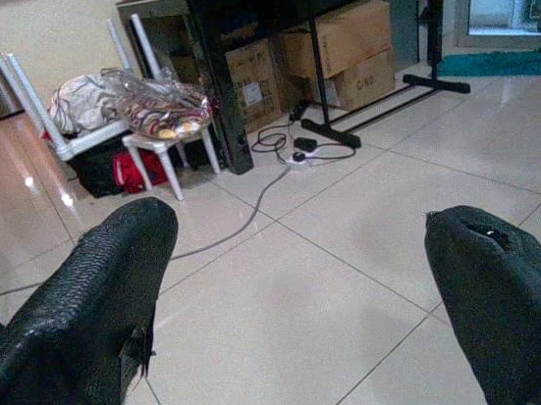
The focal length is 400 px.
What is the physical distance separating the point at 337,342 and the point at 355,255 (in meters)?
0.276

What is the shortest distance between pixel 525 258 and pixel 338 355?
2.901 ft

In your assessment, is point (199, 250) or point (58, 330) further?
point (199, 250)

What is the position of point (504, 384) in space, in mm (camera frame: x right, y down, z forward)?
(42, 33, 73)

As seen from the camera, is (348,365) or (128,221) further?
(348,365)

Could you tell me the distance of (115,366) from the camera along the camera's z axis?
0.223ft

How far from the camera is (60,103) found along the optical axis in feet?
5.287

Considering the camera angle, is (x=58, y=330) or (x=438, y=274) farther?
(x=438, y=274)

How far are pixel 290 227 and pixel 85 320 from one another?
4.000 ft

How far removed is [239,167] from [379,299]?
83.0 centimetres

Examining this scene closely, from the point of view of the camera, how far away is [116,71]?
1.500 meters

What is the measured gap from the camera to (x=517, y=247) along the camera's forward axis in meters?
0.074

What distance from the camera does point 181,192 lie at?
1554mm

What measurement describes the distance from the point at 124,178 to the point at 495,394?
5.465 ft

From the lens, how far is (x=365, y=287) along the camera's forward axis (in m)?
1.017

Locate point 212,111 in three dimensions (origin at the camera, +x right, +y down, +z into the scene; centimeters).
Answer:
(-21.8, -34.7, 151.6)

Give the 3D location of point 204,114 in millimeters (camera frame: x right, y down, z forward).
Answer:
(-238, -323, 1458)

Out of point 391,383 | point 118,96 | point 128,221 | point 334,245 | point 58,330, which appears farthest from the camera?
point 118,96

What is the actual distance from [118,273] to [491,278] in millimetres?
68

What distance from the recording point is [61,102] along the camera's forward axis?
1.611 meters

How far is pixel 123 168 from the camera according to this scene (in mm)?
1623

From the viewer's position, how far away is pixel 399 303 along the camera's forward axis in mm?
959

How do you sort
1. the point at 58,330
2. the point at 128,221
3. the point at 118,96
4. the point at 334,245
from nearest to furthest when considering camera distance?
the point at 58,330 < the point at 128,221 < the point at 334,245 < the point at 118,96
